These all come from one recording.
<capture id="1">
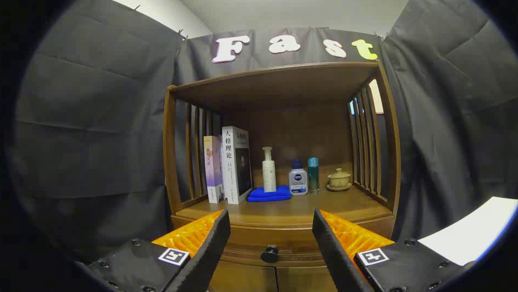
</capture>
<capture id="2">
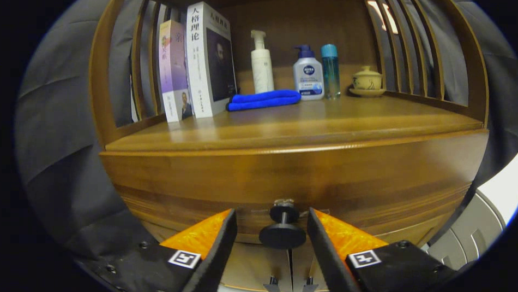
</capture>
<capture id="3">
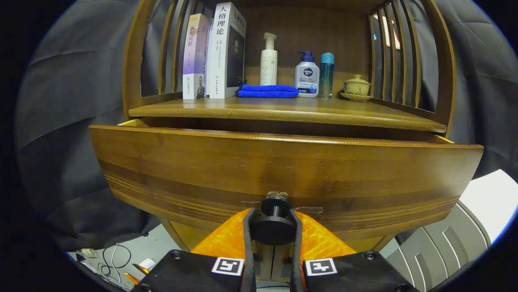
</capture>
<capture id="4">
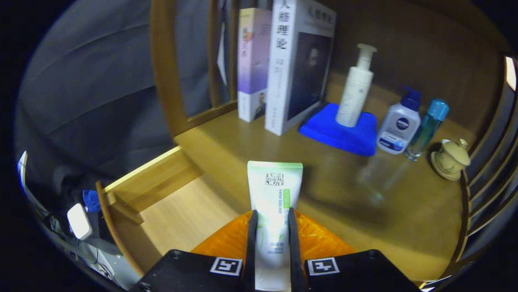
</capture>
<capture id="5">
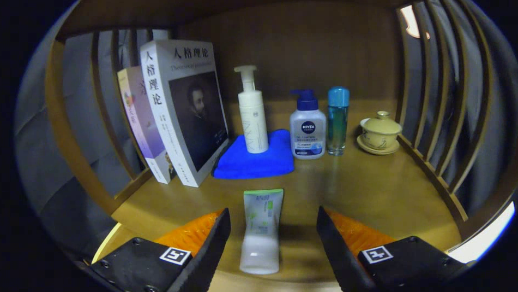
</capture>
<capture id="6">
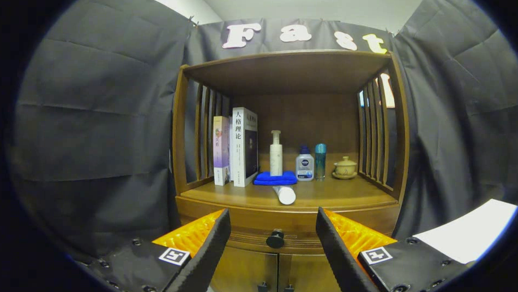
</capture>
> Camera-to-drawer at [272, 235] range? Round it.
About 33 cm.
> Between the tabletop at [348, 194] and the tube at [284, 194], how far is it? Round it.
About 17 cm.
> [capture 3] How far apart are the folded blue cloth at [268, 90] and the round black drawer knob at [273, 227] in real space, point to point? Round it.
About 32 cm.
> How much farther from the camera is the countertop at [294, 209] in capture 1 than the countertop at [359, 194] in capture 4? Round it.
23 cm.
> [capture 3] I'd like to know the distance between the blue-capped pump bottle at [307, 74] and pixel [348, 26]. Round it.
About 29 cm.
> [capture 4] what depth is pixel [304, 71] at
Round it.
About 26 cm.
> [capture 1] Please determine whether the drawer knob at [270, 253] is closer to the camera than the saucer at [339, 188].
Yes.
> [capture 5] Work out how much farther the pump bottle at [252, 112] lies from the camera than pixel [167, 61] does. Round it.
About 10 cm.
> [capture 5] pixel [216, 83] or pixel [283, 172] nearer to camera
Pixel [283, 172].
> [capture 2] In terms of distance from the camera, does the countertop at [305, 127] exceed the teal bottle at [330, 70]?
No.
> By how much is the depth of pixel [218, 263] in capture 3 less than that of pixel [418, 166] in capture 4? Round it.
16 cm.
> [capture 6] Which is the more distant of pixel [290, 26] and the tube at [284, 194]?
Pixel [290, 26].
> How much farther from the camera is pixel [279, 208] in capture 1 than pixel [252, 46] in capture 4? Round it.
21 cm.
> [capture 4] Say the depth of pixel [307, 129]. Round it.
About 30 cm.
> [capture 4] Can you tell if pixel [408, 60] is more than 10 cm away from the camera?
Yes.
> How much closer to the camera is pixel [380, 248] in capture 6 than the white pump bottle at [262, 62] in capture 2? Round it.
27 cm.
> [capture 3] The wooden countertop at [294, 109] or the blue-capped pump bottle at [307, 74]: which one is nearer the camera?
The wooden countertop.
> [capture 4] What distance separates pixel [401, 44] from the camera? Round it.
About 21 cm.
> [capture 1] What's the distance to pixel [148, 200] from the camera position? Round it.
About 78 cm.
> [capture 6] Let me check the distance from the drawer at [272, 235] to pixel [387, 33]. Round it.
About 222 cm.
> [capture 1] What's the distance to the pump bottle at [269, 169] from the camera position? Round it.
About 59 cm.
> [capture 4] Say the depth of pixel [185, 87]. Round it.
About 73 cm.
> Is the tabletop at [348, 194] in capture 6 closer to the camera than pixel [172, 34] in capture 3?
No.
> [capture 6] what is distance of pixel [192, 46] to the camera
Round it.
About 112 cm.
